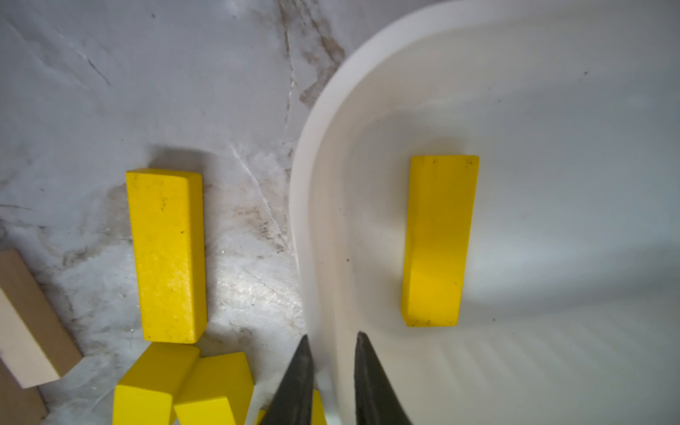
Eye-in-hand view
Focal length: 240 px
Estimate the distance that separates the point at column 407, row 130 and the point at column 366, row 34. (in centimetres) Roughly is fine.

Straight line: 5 centimetres.

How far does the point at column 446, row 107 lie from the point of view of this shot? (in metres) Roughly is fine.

The point at column 446, row 107 sits about 0.12 metres away.

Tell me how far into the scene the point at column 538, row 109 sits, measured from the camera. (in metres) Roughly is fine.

The camera is 0.12 metres from the point at column 538, row 109.

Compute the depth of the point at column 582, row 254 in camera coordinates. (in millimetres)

That's 141 millimetres.

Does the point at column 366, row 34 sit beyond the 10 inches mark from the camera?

No.

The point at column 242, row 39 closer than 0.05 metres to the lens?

No.

